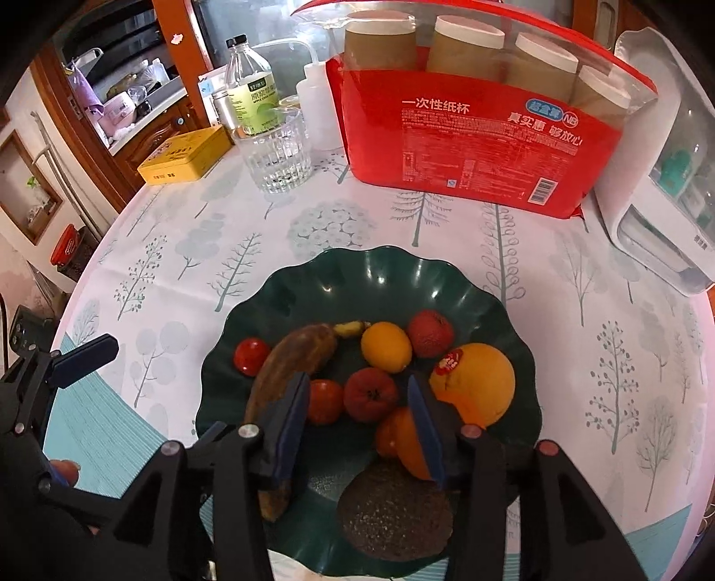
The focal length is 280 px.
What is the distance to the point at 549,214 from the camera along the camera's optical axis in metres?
0.248

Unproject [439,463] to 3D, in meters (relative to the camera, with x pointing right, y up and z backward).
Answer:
(0.024, -0.046, -0.069)

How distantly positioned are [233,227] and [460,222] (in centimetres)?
25.0

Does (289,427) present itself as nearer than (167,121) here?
Yes

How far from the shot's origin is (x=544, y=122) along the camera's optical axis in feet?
0.485

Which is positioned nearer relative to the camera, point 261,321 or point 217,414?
point 217,414

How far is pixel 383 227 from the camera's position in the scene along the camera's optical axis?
0.260m

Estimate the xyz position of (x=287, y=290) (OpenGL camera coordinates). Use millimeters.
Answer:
(-57, 14, -211)

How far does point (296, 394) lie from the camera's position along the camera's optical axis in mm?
101

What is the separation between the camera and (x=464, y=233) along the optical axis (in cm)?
24.9

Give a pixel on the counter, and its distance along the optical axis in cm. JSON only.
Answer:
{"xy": [201, 250], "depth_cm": 27.3}

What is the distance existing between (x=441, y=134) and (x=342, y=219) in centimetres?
13.1

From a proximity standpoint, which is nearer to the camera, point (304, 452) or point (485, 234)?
point (304, 452)

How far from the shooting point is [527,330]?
19.8 cm

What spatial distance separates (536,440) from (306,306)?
0.648 feet

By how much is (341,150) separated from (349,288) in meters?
0.234

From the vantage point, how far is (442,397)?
5.71 inches

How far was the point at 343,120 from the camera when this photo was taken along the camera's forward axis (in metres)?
0.222
